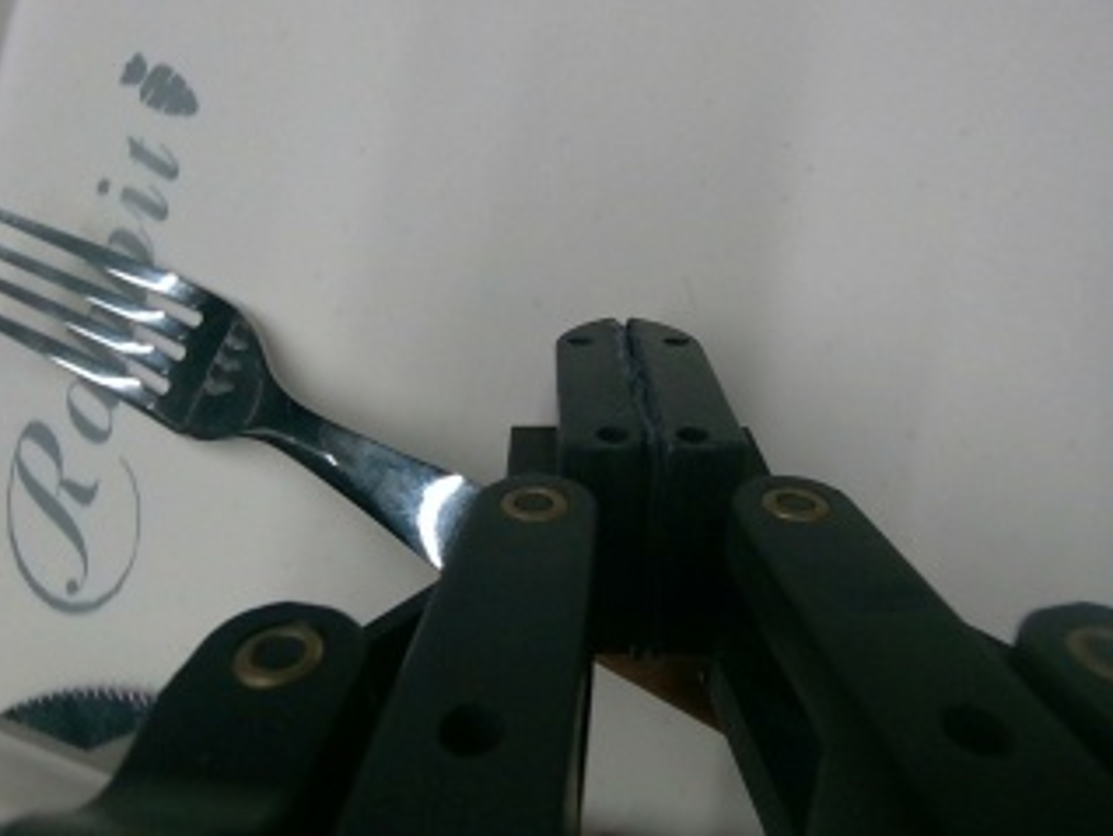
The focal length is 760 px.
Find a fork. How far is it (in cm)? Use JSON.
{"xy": [169, 355], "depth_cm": 13.2}
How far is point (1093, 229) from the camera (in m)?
0.099
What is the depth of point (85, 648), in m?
0.130
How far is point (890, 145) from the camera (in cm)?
10.7
